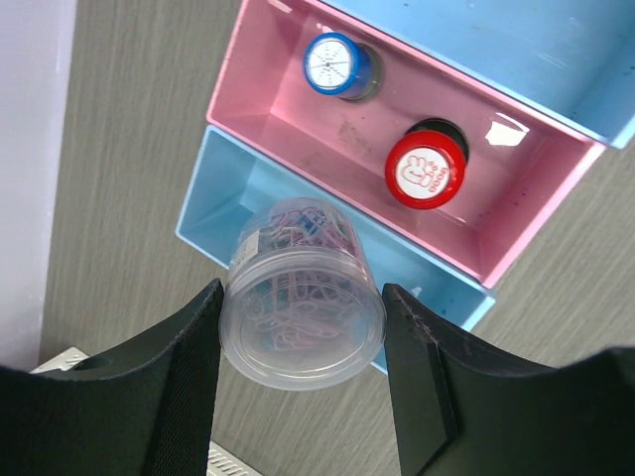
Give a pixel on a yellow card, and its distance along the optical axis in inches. Not in this picture.
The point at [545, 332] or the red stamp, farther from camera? The point at [545, 332].
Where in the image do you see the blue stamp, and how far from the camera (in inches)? [337, 66], 7 in
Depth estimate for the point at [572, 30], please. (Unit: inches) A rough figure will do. 8 in.
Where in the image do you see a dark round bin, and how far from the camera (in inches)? No dark round bin in this image.
